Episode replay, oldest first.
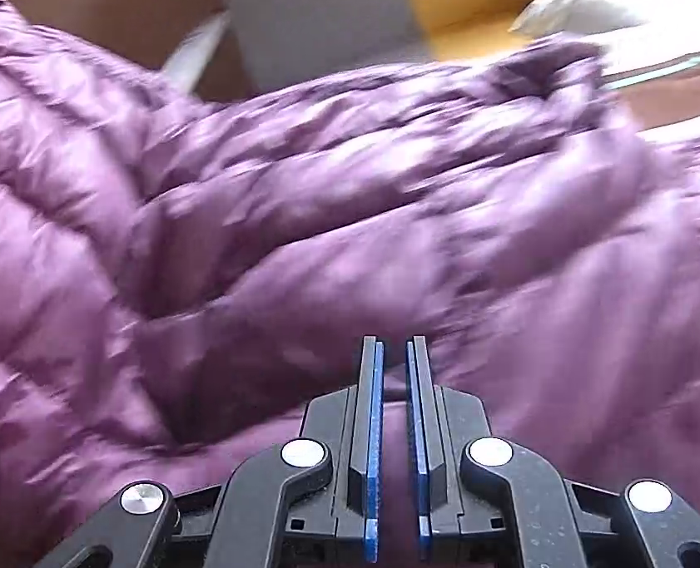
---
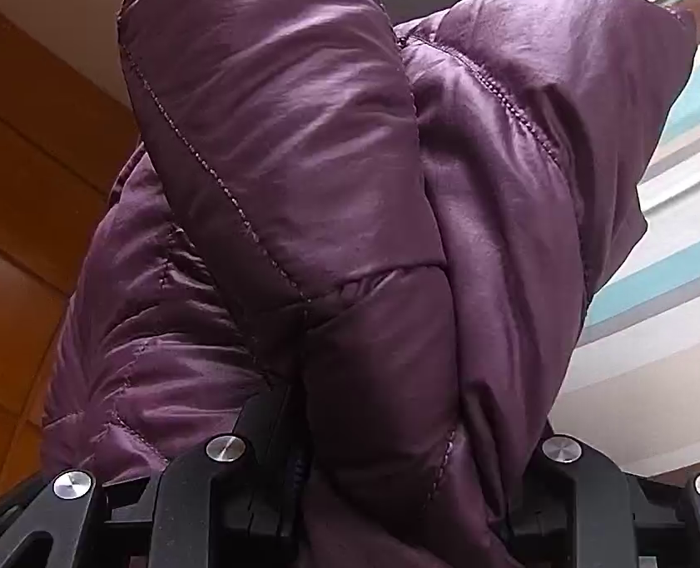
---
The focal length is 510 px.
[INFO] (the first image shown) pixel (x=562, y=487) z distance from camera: 2.7in
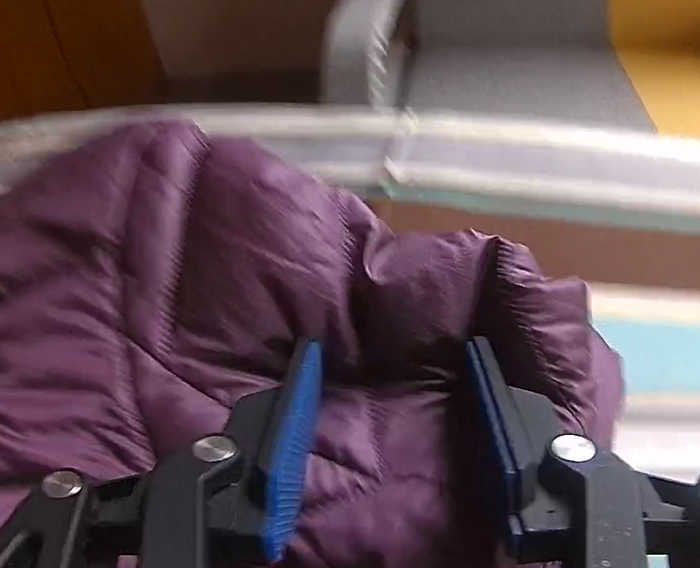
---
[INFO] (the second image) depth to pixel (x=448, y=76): 4.0in
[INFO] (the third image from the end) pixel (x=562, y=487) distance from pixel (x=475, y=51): 33.5in
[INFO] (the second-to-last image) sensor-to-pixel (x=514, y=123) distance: 3.7in
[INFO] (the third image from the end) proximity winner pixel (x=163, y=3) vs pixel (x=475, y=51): pixel (x=475, y=51)
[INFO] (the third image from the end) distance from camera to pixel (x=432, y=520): 2.8in
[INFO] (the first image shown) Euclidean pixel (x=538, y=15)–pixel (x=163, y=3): 41.7in
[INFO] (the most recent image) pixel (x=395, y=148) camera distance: 11.1in
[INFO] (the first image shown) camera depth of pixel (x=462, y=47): 32.1in
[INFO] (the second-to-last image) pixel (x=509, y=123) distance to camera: 3.7in
